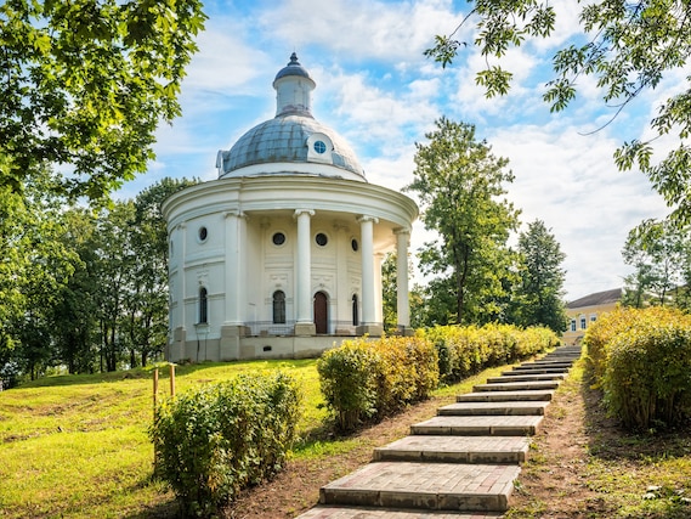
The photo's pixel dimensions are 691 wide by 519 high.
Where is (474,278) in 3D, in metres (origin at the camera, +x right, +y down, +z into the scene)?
(7.06, 1.07, 32.37)

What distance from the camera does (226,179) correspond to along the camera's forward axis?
2825 centimetres

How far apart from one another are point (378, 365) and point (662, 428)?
14.8 ft

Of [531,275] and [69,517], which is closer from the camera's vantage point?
[69,517]

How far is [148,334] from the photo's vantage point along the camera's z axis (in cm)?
4514

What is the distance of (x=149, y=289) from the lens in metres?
44.5

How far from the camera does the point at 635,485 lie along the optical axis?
586 centimetres

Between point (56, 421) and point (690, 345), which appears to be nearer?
point (690, 345)

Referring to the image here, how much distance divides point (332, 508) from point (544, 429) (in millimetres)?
4127

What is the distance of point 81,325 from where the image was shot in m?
39.1

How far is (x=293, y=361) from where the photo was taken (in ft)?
83.4

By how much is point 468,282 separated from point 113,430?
2344 cm

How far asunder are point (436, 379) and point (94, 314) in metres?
33.0

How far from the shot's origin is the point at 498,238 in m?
33.0

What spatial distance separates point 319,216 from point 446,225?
6754mm

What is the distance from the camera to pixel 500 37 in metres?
6.89

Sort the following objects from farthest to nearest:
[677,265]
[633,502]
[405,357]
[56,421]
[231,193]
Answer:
[677,265] > [231,193] > [56,421] > [405,357] > [633,502]

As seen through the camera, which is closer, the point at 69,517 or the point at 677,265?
the point at 69,517

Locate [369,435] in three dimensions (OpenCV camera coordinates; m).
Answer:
(0.39, 2.84, 9.51)

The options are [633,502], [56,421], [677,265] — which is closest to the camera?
[633,502]

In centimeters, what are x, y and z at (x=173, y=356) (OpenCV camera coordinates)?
(-872, 491, 2977)

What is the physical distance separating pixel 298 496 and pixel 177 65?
656 cm

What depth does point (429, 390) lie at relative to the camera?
12787 mm
